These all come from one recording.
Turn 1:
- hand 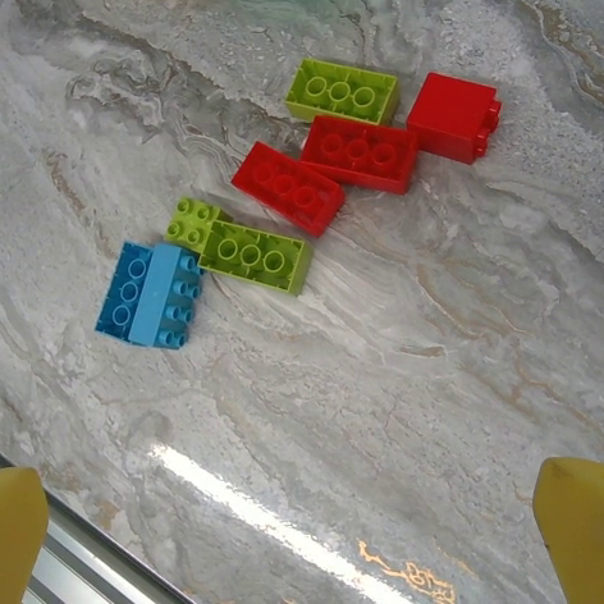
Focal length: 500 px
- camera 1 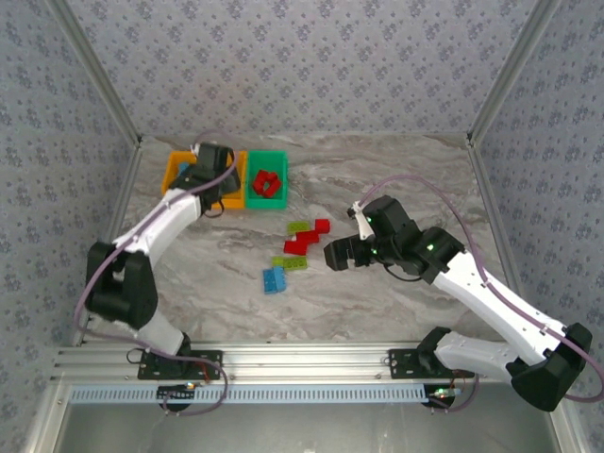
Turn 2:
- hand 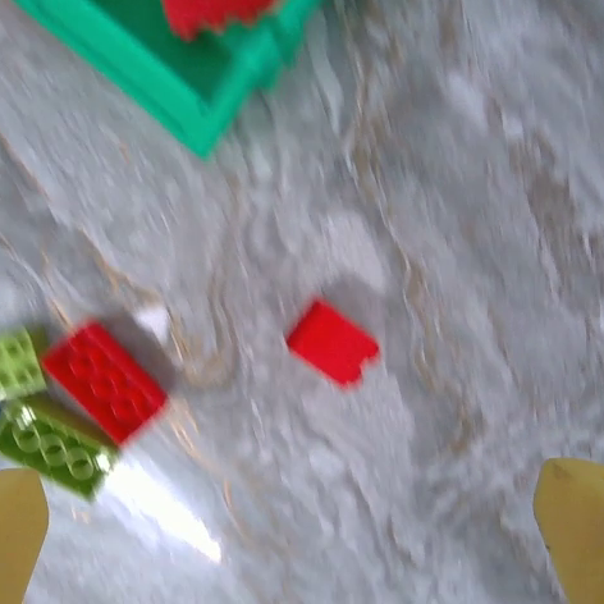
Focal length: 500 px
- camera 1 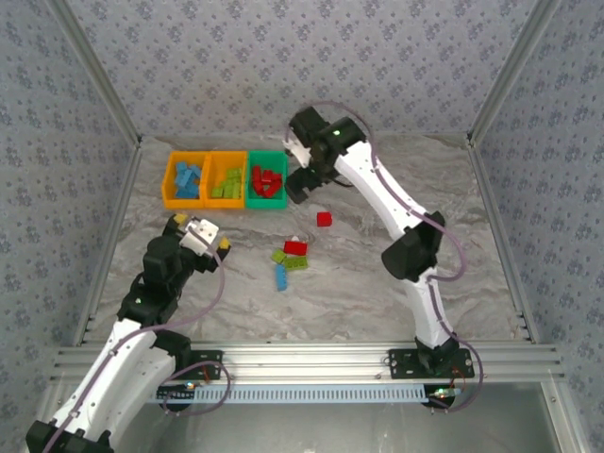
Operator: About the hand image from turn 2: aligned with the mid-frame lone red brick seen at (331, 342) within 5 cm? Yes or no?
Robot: No.
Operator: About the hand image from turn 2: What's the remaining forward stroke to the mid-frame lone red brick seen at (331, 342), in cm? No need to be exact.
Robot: 16 cm.
